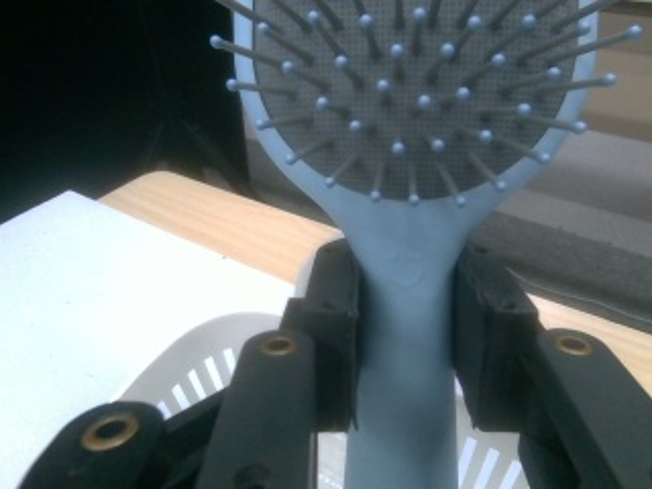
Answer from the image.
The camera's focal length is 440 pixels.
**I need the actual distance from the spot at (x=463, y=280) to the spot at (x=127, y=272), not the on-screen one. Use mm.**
Around 327 millimeters.

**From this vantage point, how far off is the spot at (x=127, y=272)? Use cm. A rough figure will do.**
It's roughly 36 centimeters from the lens.

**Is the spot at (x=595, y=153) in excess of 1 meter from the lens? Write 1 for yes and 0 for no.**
1

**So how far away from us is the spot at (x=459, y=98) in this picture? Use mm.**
The camera is 78 millimeters from the spot at (x=459, y=98).

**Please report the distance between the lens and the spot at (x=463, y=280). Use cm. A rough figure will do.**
About 9 centimeters.

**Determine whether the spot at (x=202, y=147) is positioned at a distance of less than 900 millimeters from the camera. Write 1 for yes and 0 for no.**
0

